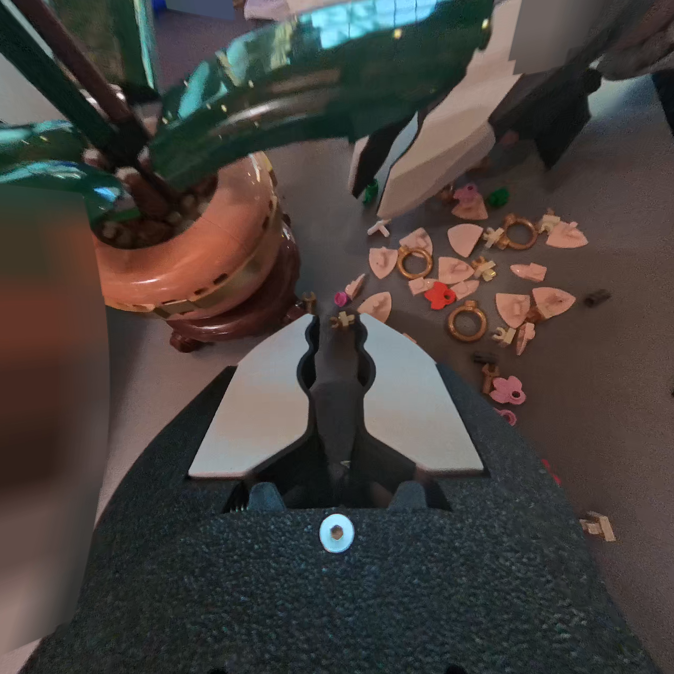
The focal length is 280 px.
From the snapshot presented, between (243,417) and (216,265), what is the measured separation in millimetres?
49

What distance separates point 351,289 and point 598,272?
5.02 inches

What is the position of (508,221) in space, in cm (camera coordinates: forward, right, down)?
(15.4, 9.3, -6.3)

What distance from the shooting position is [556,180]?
0.164m

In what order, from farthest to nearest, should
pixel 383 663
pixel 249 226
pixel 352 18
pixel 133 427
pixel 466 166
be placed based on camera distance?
pixel 133 427 → pixel 466 166 → pixel 249 226 → pixel 352 18 → pixel 383 663

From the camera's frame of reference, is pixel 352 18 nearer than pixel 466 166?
Yes

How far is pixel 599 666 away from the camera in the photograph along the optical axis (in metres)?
0.036

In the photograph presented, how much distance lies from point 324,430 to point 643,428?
14.1 cm

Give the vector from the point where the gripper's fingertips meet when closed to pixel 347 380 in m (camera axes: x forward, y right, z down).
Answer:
(0.000, 0.005, 0.031)

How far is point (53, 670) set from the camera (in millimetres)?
39

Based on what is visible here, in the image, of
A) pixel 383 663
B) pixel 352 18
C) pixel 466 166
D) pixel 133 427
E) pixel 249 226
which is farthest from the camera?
pixel 133 427

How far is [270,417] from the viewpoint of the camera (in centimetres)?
7.6

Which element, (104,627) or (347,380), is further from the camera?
(347,380)

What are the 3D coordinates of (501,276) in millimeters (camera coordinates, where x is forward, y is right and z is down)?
(151, 88, -33)

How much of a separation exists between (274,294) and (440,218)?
10.7 cm

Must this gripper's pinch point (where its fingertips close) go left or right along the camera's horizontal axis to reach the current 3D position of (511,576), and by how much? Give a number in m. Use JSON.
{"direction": "right", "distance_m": 0.027}

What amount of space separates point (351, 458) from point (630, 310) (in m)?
0.154

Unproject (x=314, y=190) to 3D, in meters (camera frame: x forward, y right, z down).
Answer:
(0.181, -0.015, -0.094)

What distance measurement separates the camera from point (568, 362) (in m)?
0.135

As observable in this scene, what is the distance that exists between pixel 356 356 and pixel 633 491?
129 mm

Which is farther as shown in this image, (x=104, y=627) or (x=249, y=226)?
(x=249, y=226)

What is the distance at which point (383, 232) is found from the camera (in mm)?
164

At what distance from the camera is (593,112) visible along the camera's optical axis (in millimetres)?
175

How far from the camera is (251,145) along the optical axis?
6.7 centimetres

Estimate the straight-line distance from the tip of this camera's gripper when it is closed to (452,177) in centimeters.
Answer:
8.2

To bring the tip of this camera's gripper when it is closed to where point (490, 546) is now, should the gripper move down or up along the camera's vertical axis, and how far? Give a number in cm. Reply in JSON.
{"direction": "down", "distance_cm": 4.4}

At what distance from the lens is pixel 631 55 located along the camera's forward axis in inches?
5.58
